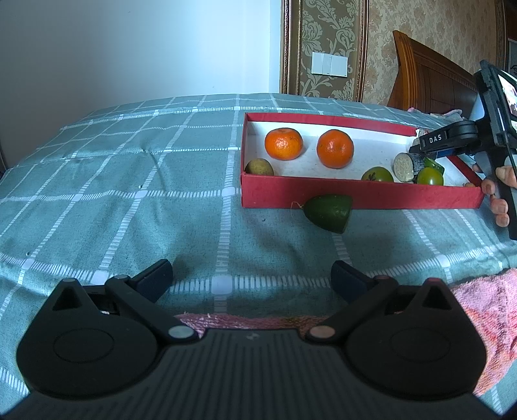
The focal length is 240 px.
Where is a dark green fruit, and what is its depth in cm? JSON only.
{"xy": [329, 210], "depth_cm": 17.2}
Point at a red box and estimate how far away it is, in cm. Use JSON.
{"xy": [262, 191], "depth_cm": 19.6}
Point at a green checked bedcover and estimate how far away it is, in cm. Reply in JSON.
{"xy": [133, 185], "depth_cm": 24.0}
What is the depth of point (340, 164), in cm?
25.5
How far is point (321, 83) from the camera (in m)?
0.830
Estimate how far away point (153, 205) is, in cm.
21.1
